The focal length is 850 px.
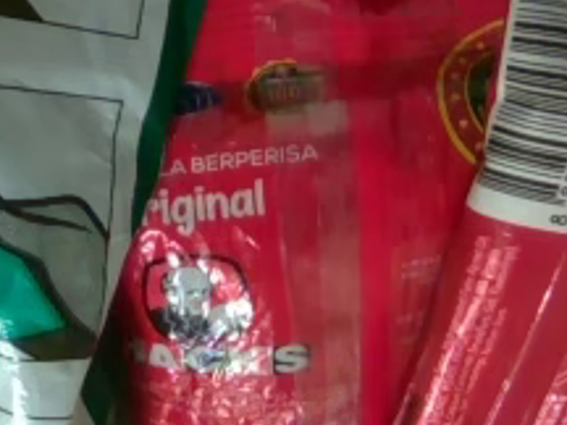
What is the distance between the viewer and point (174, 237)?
0.450 feet

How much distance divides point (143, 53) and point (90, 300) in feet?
0.122

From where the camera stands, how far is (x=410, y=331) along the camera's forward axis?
14.8 centimetres

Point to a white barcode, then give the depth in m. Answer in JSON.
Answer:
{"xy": [560, 95], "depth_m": 0.129}

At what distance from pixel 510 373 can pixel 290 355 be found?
0.034m

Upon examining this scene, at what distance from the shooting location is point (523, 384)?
14.4 centimetres

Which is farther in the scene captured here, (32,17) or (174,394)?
(174,394)

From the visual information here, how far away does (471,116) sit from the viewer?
13.9 cm

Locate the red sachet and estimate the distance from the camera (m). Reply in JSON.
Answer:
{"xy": [232, 368], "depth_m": 0.148}

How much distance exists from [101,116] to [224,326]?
0.044 meters

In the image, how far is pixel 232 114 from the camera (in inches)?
5.36

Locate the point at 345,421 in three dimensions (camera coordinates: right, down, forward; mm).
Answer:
(10, 36, 154)

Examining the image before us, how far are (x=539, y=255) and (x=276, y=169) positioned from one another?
0.130 feet

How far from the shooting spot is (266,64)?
0.137m

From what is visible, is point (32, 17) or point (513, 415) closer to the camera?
point (32, 17)

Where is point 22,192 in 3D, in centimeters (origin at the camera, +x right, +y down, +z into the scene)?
(-3.6, -0.3, 11.4)

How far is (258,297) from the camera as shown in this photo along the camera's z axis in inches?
5.62

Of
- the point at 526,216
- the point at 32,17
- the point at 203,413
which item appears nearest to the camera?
the point at 32,17

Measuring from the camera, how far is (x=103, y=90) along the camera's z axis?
0.119m
